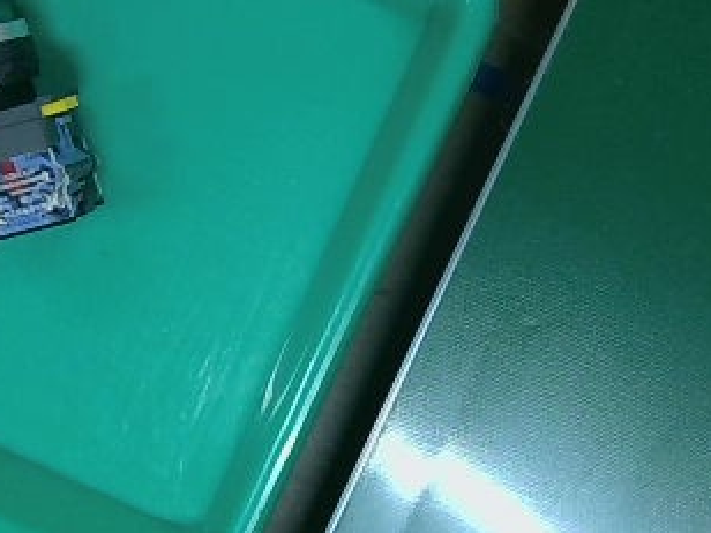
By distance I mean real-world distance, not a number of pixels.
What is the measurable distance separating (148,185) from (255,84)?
0.051 metres

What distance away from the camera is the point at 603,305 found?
0.296 metres

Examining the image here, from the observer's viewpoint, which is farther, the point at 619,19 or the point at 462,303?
the point at 462,303

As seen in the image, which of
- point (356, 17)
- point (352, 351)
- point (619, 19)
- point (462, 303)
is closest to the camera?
point (619, 19)

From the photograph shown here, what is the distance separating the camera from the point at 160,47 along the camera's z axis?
0.357 meters

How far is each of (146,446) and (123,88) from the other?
0.126 metres

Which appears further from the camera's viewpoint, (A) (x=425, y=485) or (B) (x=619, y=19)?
(A) (x=425, y=485)

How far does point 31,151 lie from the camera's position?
0.337m

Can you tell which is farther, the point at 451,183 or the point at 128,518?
the point at 128,518

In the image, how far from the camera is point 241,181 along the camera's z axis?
0.364m

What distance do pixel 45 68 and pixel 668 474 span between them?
23.7 centimetres

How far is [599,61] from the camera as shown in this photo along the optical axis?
0.922ft

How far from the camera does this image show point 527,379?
0.302 meters

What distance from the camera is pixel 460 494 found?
312 millimetres

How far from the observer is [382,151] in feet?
1.139

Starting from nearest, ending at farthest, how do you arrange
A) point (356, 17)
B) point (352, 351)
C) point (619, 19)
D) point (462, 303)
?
1. point (619, 19)
2. point (462, 303)
3. point (356, 17)
4. point (352, 351)

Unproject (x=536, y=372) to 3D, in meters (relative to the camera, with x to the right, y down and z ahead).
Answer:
(0.051, 0.030, 0.302)

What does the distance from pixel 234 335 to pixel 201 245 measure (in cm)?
3.3

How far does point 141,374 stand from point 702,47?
0.717 feet

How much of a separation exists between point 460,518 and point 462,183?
11.0cm

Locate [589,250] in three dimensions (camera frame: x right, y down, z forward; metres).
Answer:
(0.065, -0.004, 0.293)

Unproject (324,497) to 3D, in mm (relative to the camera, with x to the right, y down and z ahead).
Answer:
(-11, 82, 389)

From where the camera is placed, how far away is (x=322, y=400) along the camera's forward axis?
1.162ft
